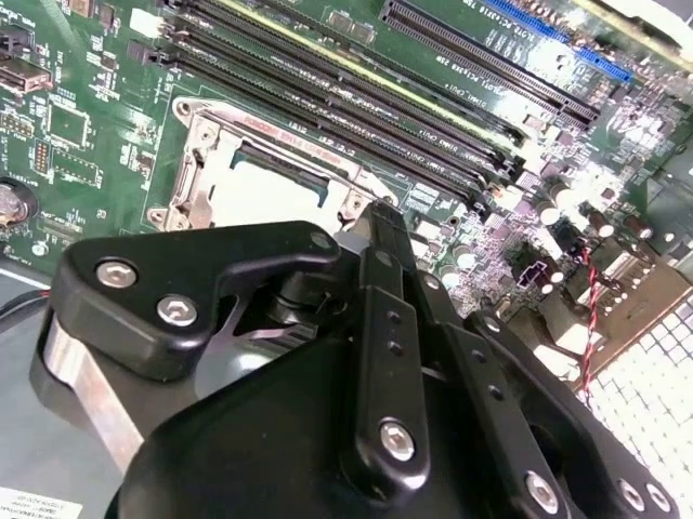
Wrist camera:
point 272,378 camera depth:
3 inches.
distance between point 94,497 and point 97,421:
5 inches.
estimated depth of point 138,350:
3 inches.
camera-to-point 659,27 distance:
4 inches.
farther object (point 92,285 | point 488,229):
Point 488,229.
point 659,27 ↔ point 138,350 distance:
5 inches.
